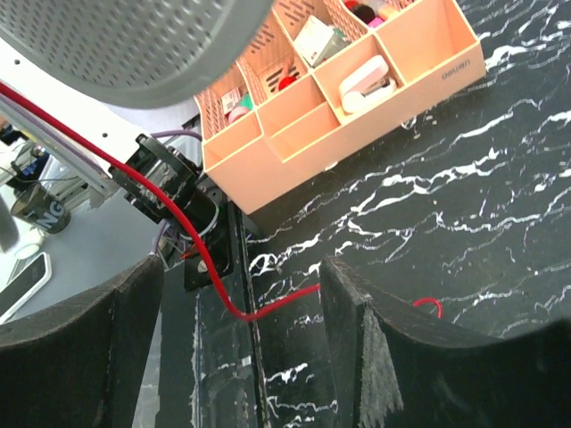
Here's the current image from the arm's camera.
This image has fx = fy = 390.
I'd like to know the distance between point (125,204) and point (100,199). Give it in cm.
Roughly 11.1cm.
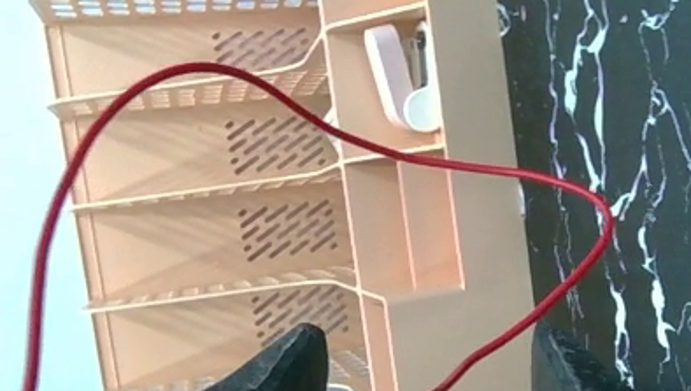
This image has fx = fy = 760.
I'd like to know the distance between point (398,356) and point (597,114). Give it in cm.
Roughly 16.8cm.
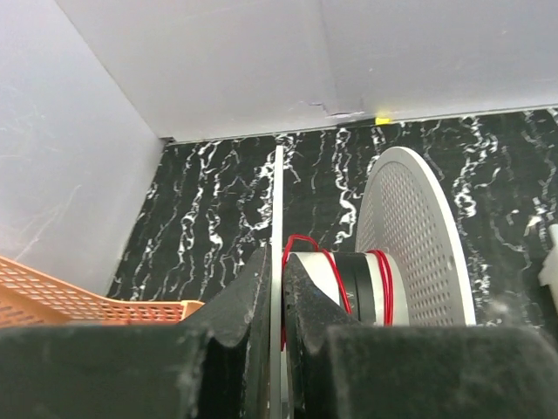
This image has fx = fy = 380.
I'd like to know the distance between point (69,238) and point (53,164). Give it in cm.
Roughly 12.0cm.
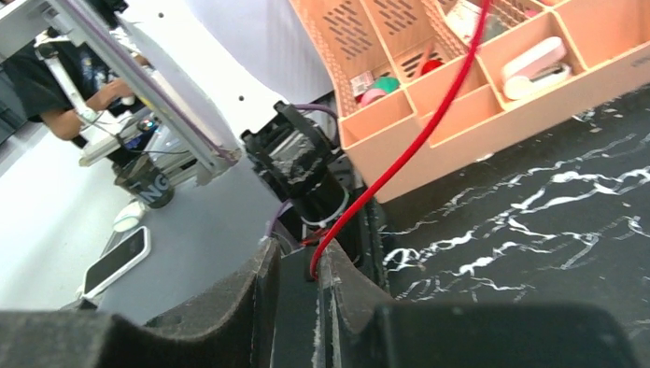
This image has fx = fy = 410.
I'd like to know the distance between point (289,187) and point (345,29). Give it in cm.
Roughly 36.0cm.
